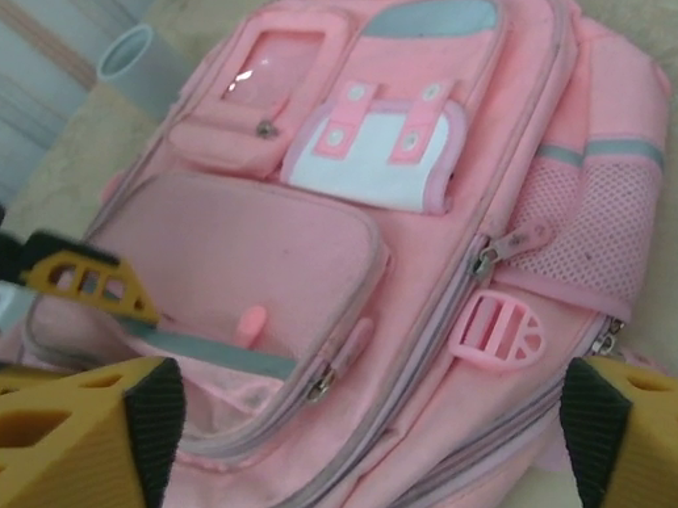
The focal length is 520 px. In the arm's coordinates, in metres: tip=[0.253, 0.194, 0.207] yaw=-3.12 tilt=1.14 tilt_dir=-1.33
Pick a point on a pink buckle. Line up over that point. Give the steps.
Pink buckle: at (503, 331)
Going straight down, the gripper lands at: (558, 494)
Gap right in the image ≈ -0.001 m
Gap up in the image ≈ 0.055 m
Image right, in the arm's axes = (cos(yaw), sin(yaw)) = (cos(-3.12), sin(-3.12)) = (-1.000, -0.022)
Image up, in the arm's axes = (-sin(yaw), cos(yaw)) = (0.022, -1.000)
Move = gap right × image right + gap up × image up = -0.001 × (-1.000, -0.022) + 0.055 × (0.022, -1.000) = (0.002, -0.055) m
Target = tip + move = (0.253, 0.194) + (0.002, -0.055) = (0.255, 0.139) m
Length of the move = √(0.002² + (-0.055)²) = 0.055 m
Already lined up (within 0.02 m)? 0.055 ≥ 0.02, so no
